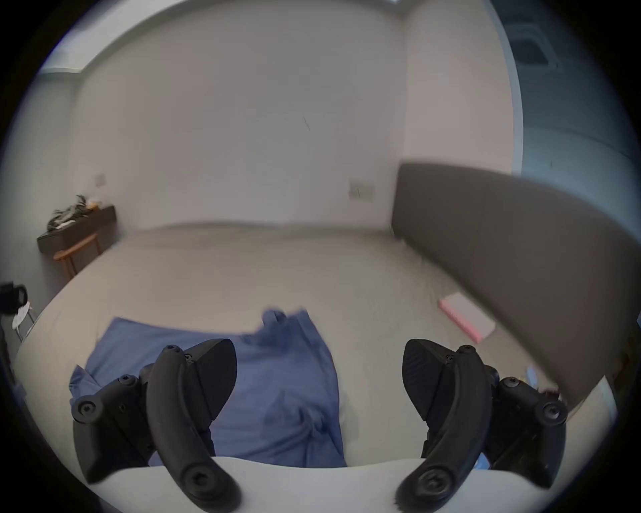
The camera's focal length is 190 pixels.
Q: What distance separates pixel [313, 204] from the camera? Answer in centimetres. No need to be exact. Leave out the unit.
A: 121
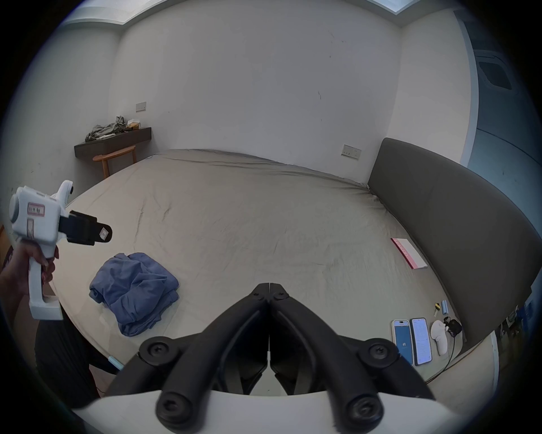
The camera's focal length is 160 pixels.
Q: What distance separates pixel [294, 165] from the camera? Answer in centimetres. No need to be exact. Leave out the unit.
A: 133
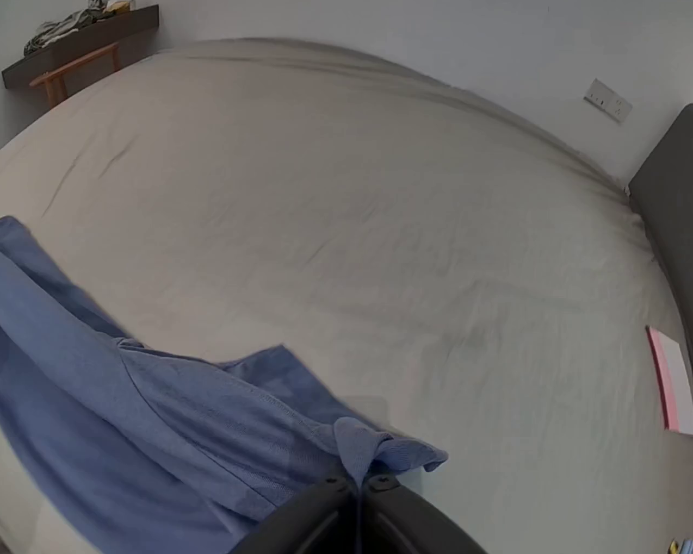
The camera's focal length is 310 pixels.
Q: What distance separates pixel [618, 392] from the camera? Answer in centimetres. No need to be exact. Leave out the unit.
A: 30
